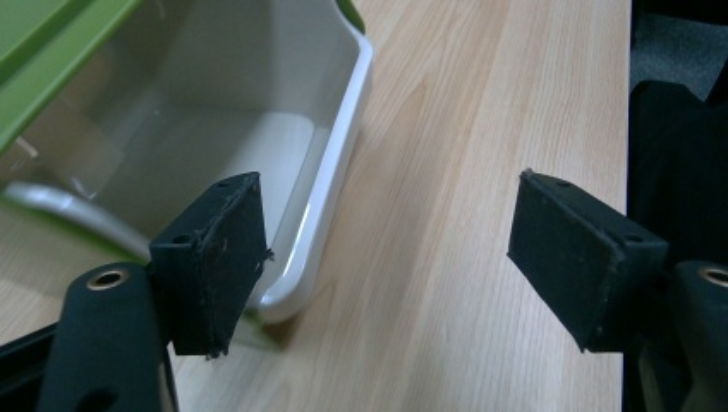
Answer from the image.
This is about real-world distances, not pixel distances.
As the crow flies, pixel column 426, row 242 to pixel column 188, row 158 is 150 mm.
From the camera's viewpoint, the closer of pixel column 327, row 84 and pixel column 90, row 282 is pixel column 90, row 282.
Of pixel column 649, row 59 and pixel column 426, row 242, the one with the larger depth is pixel column 649, row 59.
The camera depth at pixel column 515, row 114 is 221 mm.
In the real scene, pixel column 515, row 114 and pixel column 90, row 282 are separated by 219 mm, point to point.
